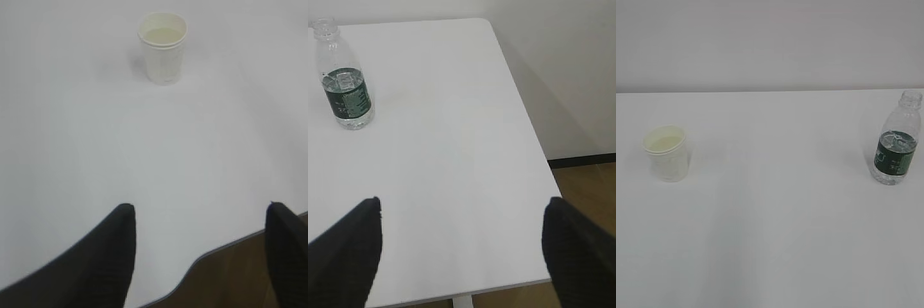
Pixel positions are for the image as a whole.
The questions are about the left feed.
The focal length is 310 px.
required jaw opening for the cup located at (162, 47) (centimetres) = 6
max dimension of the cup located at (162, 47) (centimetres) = 10
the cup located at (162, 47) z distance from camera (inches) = 17
